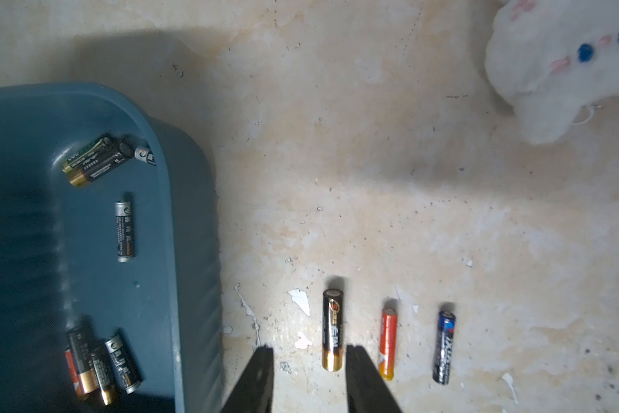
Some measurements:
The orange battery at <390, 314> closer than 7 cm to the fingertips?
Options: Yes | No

No

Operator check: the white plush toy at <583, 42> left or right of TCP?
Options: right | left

right

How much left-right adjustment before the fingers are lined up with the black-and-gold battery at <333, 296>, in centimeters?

Right by 1.9 cm

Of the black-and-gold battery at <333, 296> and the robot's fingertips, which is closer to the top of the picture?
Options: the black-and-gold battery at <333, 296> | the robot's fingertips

the black-and-gold battery at <333, 296>

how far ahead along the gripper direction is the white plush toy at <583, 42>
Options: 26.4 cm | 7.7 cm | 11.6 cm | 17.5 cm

7.7 cm

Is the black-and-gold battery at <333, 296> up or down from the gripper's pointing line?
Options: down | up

down

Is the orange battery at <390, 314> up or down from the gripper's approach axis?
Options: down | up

down

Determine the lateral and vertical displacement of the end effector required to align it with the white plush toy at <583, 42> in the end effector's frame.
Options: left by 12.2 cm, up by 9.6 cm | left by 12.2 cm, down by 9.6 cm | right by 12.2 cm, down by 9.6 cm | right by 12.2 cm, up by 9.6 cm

right by 12.2 cm, up by 9.6 cm

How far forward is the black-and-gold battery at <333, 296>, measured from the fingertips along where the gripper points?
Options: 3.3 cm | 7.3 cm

7.3 cm

